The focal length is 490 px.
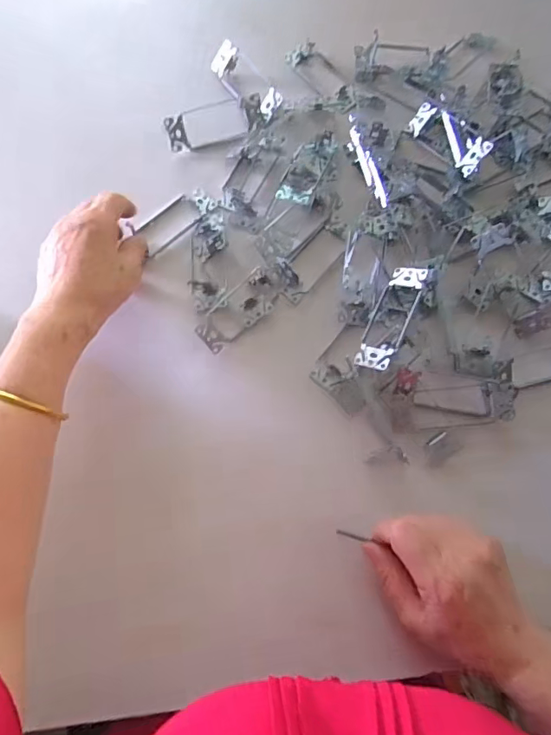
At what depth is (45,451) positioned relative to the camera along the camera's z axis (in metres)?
0.371

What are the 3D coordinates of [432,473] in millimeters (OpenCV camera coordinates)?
(139, 94, 432)

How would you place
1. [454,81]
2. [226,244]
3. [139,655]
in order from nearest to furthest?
[139,655], [226,244], [454,81]

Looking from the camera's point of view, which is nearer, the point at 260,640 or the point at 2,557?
the point at 2,557

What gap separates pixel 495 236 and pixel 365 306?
136 mm

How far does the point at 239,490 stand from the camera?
1.504 feet

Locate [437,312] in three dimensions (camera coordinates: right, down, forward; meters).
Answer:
(0.155, -0.053, 0.471)

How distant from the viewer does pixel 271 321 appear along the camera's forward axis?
1.564ft

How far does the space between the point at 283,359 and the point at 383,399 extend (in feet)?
0.327

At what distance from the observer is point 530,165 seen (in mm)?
537

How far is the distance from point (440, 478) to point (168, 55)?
551 millimetres

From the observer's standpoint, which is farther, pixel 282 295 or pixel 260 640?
pixel 282 295

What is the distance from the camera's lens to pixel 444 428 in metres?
0.436

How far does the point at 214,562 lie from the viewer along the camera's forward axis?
17.61 inches

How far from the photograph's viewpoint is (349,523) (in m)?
0.424

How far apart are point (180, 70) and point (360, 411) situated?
0.441 m

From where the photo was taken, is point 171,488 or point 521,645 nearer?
point 521,645

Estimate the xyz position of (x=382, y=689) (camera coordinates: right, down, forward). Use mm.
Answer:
(65, 195, 297)

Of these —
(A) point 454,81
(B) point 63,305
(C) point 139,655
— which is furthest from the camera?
(A) point 454,81

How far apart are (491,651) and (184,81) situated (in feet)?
2.059

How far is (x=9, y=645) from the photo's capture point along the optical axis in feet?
1.044

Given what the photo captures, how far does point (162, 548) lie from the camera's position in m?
0.448

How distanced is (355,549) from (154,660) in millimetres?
195
